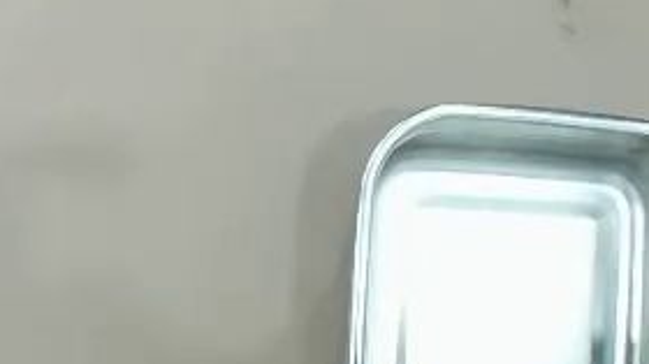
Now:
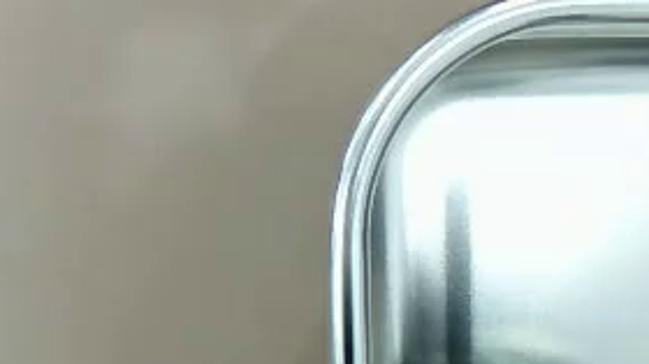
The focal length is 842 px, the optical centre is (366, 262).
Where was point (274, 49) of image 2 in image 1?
[322, 141]
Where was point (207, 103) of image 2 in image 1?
[286, 163]
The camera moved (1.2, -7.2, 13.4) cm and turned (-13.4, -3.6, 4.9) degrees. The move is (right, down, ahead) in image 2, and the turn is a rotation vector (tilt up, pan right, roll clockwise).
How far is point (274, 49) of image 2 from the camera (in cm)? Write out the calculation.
Same point in image 1: (322, 141)
Lens distortion: small
With the camera's turn undone = (322, 141) rotated by (13.4, 3.6, -4.9) degrees = (354, -68)
Parallax in y = -68 - 49 = -117 px
Pixels from centre = -68 - 262 = -330 px
Depth = (focal length * move down - pixels from centre * move ahead) / parallax = (842 * (-7.2) - (-330) * 13.4) / (-117) = (-6062.4 - (-4422)) / (-117) = -1640.4 / (-117) = 14.0 cm
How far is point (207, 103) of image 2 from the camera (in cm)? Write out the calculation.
Same point in image 1: (286, 163)
Lens distortion: small
With the camera's turn undone = (286, 163) rotated by (13.4, 3.6, -4.9) degrees = (319, -40)
Parallax in y = -40 - 103 = -143 px
Pixels from centre = -40 - 262 = -302 px
Depth = (focal length * move down - pixels from centre * move ahead) / parallax = (842 * (-7.2) - (-302) * 13.4) / (-143) = (-6062.4 - (-4046.8)) / (-143) = -2015.6 / (-143) = 14.1 cm
